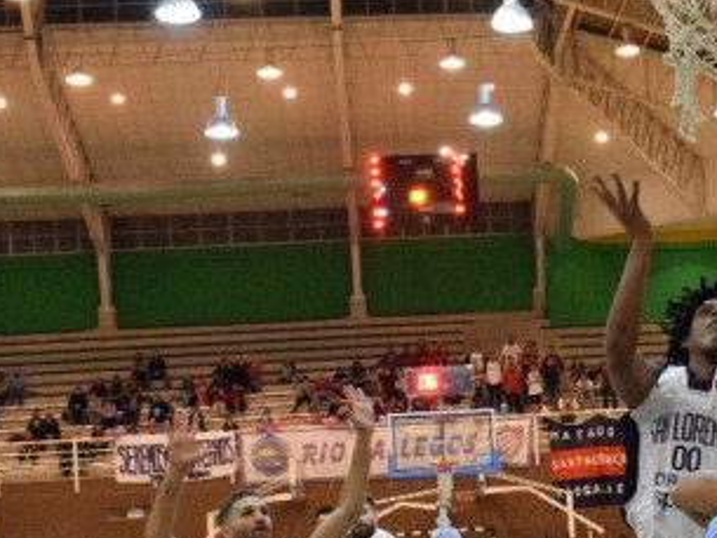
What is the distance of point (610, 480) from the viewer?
95.1ft

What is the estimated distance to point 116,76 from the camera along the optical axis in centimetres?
3444

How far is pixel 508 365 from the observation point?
114 ft

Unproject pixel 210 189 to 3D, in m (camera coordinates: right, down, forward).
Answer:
(-3.54, -1.90, 36.74)

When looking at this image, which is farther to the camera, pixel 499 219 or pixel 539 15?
pixel 499 219

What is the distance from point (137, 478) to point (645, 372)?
2511 cm

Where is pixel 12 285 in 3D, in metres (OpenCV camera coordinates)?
(-9.11, 0.49, 40.68)

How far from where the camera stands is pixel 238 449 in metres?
28.5

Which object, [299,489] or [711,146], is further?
[711,146]

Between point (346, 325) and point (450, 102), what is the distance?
23.4 ft

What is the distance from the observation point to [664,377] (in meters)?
4.69

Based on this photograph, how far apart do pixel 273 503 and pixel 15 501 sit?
5629mm

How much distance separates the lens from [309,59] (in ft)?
113

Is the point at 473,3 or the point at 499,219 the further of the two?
the point at 499,219

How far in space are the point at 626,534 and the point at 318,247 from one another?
13.4 m

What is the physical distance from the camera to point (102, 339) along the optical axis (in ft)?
131

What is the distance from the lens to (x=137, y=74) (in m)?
34.3

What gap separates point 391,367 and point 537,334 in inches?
192

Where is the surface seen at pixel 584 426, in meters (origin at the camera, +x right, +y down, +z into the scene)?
(4.67, 3.26, 30.26)

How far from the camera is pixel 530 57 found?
113 ft

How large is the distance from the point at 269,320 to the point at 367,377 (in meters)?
4.89
